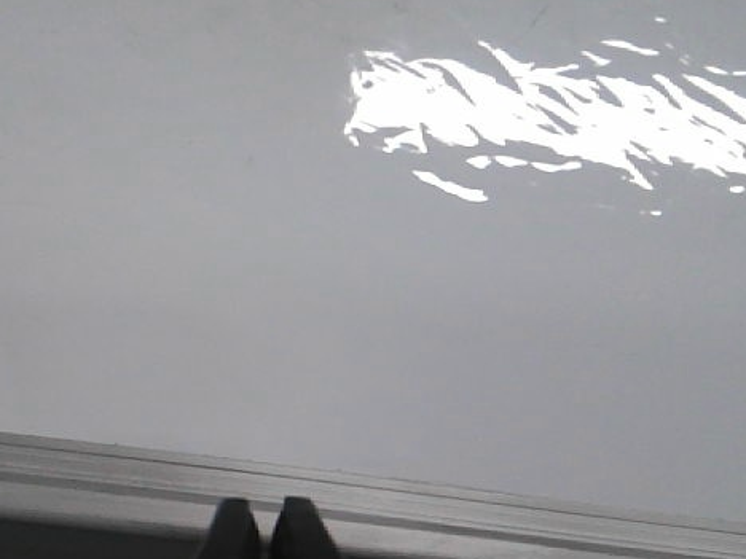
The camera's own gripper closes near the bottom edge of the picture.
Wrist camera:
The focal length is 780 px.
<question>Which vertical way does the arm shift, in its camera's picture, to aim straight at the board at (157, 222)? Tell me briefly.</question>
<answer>Up, in its own frame.</answer>
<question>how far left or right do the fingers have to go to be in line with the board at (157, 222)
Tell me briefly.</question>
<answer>Roughly 1.1 inches left.</answer>
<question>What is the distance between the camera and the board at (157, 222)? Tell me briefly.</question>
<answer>Looks like 8.2 inches.</answer>
